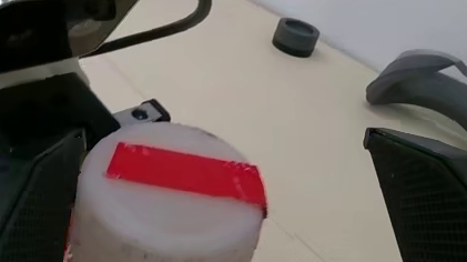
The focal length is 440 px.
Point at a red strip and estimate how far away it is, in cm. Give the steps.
Pixel: (149, 165)
Edge pixels: (113, 154), (264, 191)
Apparent size = √((264 - 113)² + (191 - 154)²) = 155 px
Actual size ≈ 3.5 cm
Distance from the camera = focal length × actual size / apparent size = 440 × 3.5 / 155 = 9.9 cm
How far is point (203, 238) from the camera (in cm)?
8.6
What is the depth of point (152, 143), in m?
0.104
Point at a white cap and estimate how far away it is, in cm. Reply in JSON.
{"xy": [161, 252], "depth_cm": 8.4}
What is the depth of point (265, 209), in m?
0.097
